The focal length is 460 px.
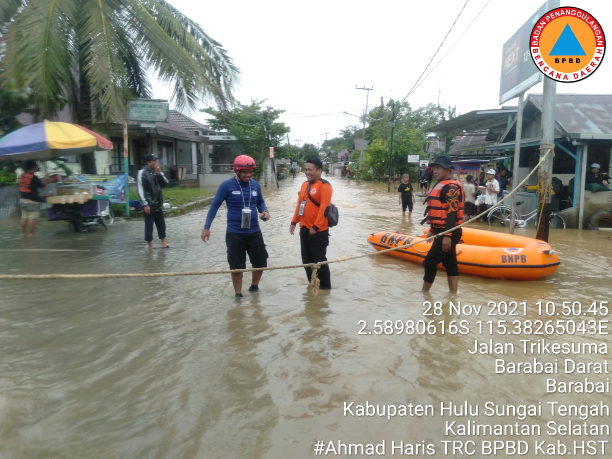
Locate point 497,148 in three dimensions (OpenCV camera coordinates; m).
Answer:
(6.32, -2.66, 15.27)

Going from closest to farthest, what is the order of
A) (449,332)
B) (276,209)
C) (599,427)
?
(599,427), (449,332), (276,209)

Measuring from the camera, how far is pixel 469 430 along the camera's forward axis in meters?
3.06

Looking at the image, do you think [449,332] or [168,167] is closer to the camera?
[449,332]

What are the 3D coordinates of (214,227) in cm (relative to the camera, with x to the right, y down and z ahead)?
(-250, -7, 1261)

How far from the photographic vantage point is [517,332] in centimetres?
478

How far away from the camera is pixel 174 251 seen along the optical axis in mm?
8852

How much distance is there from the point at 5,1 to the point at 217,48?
15.7ft

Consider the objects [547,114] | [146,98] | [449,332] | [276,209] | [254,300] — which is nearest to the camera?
[449,332]

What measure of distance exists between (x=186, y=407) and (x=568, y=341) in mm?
3655

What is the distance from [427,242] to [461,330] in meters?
2.71

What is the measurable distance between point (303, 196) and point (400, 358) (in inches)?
99.0

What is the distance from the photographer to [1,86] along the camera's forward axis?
10.5 metres

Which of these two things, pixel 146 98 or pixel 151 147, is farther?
pixel 151 147

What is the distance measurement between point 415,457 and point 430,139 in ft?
176

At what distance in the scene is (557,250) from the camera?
9281 mm

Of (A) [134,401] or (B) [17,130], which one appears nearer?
(A) [134,401]

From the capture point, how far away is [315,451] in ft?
9.34

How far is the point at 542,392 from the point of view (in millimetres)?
3541

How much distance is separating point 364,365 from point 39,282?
5.04 meters

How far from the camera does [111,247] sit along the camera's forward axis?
900 cm

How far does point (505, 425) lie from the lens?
10.2 feet

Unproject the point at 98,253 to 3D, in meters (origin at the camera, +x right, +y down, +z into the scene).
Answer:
(-3.80, 0.44, 8.44)
